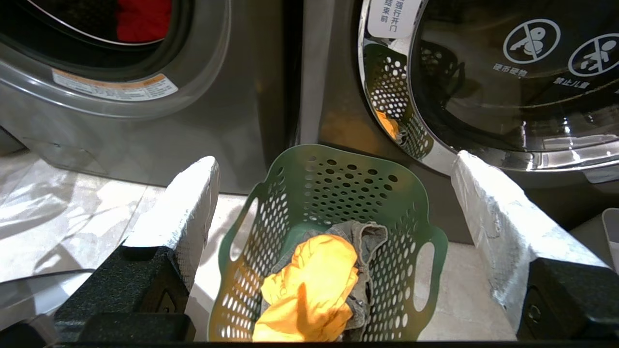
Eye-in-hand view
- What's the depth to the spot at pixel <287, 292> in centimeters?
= 64.1
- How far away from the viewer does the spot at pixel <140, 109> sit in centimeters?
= 64.8
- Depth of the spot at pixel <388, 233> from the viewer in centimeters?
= 71.1
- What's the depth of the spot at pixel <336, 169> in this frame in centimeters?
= 65.9
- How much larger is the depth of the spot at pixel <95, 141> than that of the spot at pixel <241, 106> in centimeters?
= 18.0
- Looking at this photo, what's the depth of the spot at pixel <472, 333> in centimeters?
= 76.8
